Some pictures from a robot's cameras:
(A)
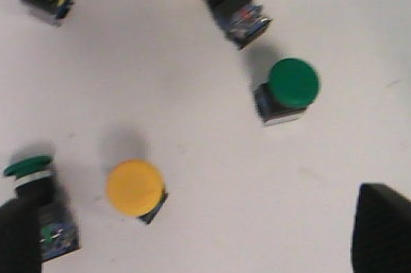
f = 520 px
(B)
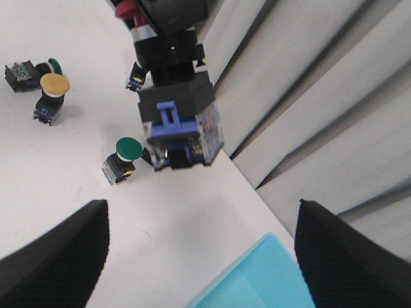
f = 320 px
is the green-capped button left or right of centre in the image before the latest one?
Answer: Right.
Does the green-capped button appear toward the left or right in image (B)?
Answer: Left.
